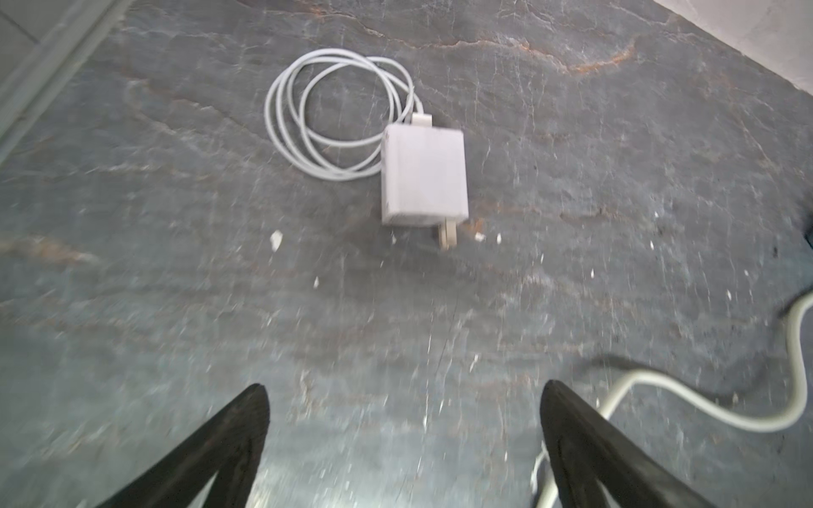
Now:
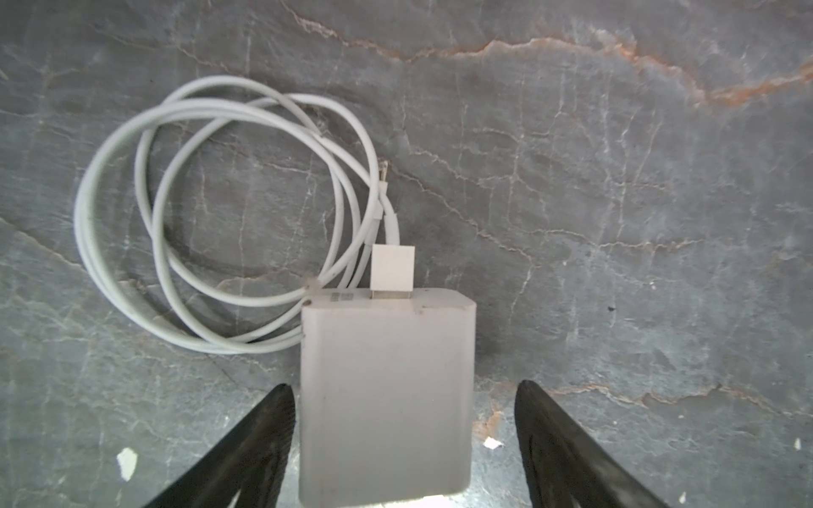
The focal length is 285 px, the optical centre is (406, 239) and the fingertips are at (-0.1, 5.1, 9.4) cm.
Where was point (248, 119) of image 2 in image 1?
[348, 64]
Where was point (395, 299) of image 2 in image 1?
[426, 131]
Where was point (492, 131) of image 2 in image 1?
[463, 80]
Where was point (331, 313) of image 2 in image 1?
[399, 126]
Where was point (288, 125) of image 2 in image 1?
[368, 67]
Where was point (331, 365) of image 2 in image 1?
[401, 149]
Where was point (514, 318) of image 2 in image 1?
[484, 170]
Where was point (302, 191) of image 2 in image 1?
[370, 104]
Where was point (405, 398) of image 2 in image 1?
[435, 167]
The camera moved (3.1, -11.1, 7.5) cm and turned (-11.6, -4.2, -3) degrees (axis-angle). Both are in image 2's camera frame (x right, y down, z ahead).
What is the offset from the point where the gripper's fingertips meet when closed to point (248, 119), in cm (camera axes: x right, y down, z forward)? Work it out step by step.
Same point in image 1: (348, 64)
Lens distortion: small, but non-square pixels can throw off triangulation
Depth by eye ≈ 9.3 cm
Right of the camera ≈ -5.1 cm
Down from the camera ≈ -3.7 cm
Offset = (right, down, depth) - fingertips = (-5.1, -3.7, 9.3) - (-0.1, 5.1, 9.4) = (-5.0, -8.8, -0.1) cm
Between the fingers? no
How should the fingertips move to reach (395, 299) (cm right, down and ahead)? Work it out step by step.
Same point in image 1: (426, 131)
Lens distortion: small, but non-square pixels can throw off triangulation
Depth by eye ≈ 8.3 cm
Right of the camera = (x - centre x) × depth / focal length = (395 - 406) × 8.3 / 285 = -0.3 cm
Down from the camera = (y - centre y) × depth / focal length = (299 - 239) × 8.3 / 285 = 1.7 cm
Offset = (right, down, depth) - fingertips = (-0.3, 1.7, 8.3) - (-0.1, 5.1, 9.4) = (-0.2, -3.4, -1.1) cm
Between the fingers? no
